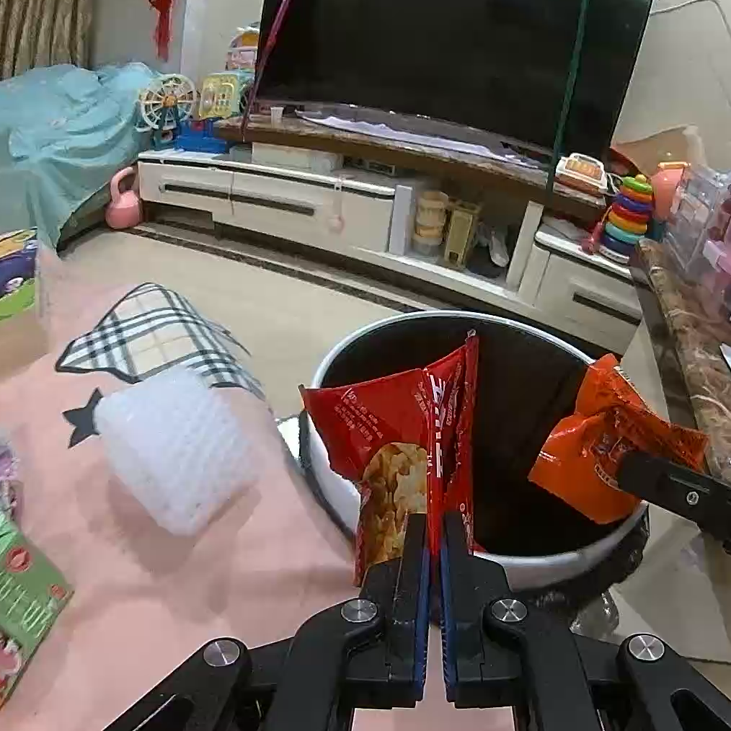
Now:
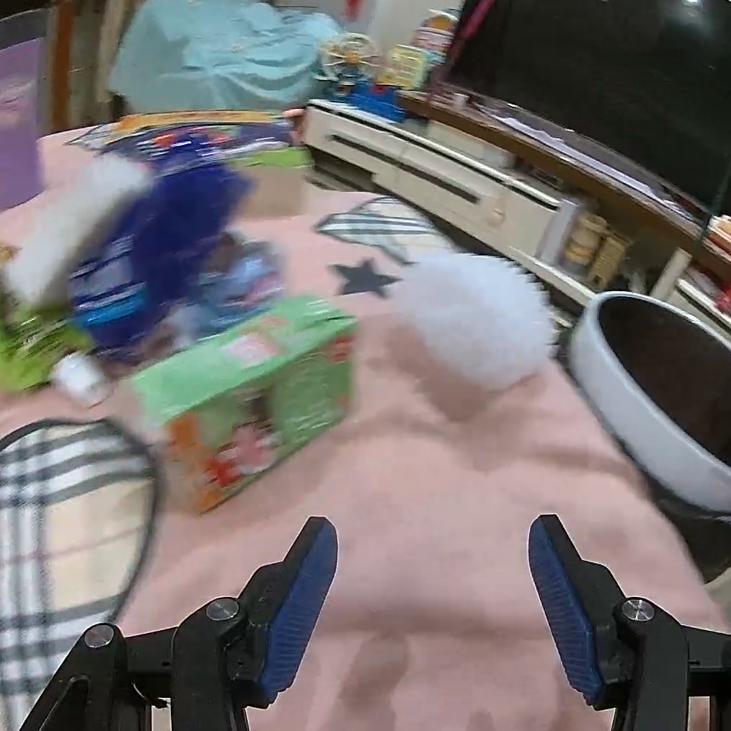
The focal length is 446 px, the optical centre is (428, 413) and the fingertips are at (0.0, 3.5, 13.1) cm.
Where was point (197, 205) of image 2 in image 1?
out of view
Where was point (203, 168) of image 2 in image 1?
out of view
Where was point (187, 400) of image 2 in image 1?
out of view
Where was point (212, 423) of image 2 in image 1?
out of view
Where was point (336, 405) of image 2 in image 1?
[52, 595]
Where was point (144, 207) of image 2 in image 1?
out of view
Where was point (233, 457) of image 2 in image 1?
out of view
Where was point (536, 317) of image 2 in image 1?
[219, 438]
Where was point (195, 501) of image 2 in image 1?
out of view
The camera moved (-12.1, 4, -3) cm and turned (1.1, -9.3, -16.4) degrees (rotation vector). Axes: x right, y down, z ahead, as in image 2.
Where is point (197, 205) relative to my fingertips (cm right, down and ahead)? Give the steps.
Match in image 1: out of view, so can't triangulate
Estimated depth ~ 14.6 cm
Right of the camera ~ -9.2 cm
Down from the camera ~ -8.2 cm
From the fingertips = (right, down, depth) - fingertips = (-9.2, -8.2, 14.6) - (0.0, 3.5, 13.1) = (-9.2, -11.7, 1.5) cm
Between the fingers? no
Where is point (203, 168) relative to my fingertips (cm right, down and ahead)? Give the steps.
Match in image 1: out of view, so can't triangulate
Estimated depth ~ 13.8 cm
Right of the camera ~ -8.8 cm
Down from the camera ~ -9.5 cm
From the fingertips = (right, down, depth) - fingertips = (-8.8, -9.5, 13.8) - (0.0, 3.5, 13.1) = (-8.8, -13.0, 0.7) cm
Between the fingers? no
